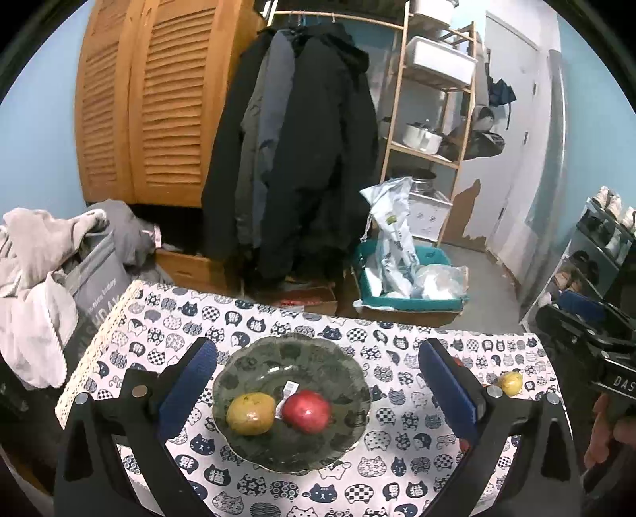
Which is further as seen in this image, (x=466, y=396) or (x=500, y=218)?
(x=500, y=218)

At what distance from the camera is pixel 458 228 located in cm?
167.9

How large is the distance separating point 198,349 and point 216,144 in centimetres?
62.5

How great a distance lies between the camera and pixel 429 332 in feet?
1.615

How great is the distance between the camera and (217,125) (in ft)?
1.821

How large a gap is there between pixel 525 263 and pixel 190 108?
215.7cm

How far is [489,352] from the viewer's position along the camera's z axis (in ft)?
1.527

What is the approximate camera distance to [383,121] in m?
0.890

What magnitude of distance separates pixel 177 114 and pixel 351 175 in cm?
55.6

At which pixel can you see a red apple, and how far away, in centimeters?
[306, 410], 29.0 centimeters

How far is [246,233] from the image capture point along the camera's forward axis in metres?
0.657

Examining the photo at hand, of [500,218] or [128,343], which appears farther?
[500,218]

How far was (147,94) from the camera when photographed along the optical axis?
0.475 metres

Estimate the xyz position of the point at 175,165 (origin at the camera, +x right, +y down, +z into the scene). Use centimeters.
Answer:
(-44.6, -32.5, 63.0)

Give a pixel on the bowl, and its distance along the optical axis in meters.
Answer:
[245, 357], 0.421 meters

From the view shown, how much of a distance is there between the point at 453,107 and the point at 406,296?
0.885 meters

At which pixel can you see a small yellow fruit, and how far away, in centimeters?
(510,383), 35.4 centimeters

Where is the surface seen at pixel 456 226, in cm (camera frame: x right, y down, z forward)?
(110.1, -33.2, 167.1)

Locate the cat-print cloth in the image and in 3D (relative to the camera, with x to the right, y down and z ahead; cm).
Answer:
(167, 317), at (-31.3, 10.3, 43.9)

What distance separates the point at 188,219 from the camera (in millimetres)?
894

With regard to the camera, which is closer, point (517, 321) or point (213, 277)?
point (213, 277)
